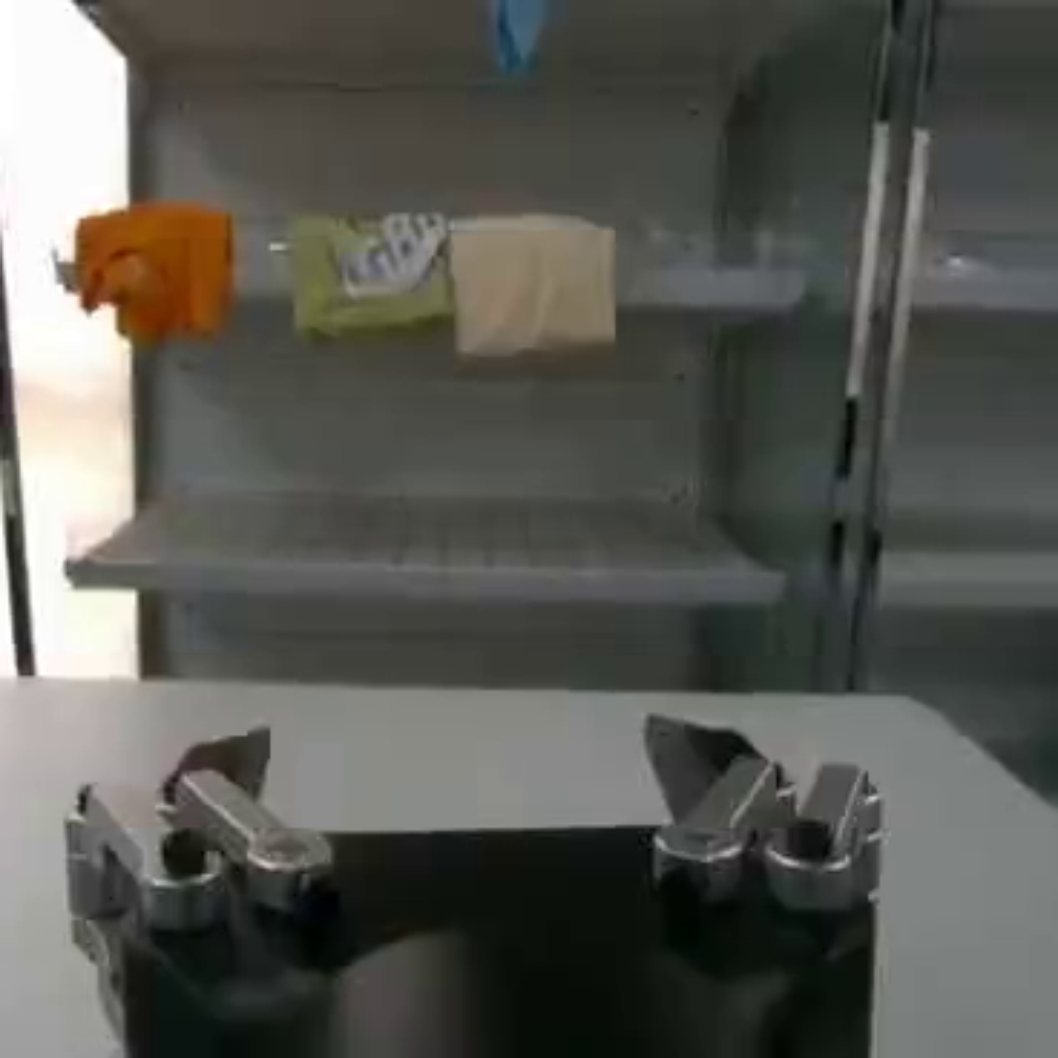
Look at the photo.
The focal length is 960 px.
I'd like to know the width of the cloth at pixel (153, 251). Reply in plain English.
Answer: Probably around 18.6 centimeters.
